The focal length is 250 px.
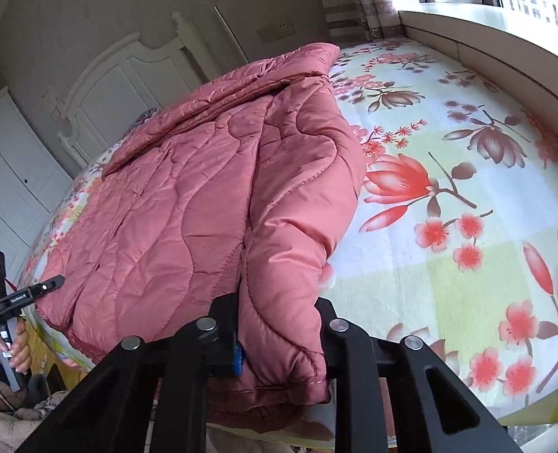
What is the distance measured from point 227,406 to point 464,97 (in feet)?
1.013

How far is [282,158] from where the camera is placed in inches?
6.85

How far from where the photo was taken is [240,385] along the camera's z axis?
0.245 feet

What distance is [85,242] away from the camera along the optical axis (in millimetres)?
278

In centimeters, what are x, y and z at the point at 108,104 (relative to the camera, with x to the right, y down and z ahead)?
(-112.7, -80.7, 119.0)

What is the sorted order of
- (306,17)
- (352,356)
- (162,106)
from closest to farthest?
(352,356), (306,17), (162,106)

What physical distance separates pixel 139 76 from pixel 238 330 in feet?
5.088

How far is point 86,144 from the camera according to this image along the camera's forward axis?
4.757ft

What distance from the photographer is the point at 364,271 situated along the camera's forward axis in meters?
0.124

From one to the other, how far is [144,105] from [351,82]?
4.653 feet

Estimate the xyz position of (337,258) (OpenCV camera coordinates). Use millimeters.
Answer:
(33, 18, 136)

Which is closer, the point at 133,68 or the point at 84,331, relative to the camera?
the point at 84,331

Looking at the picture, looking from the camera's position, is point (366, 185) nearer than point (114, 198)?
Yes

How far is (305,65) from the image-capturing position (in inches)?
10.76

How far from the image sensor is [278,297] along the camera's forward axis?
0.084 m

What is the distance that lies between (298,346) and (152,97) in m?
1.554

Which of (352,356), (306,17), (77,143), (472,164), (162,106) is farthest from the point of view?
(77,143)

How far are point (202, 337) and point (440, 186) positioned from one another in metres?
0.156

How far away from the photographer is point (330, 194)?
12.7 cm

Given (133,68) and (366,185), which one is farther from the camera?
(133,68)

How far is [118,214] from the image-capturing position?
266 millimetres

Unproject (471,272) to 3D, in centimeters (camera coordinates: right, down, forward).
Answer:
(9.7, 2.4, 9.4)

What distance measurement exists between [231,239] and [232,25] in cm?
124.4
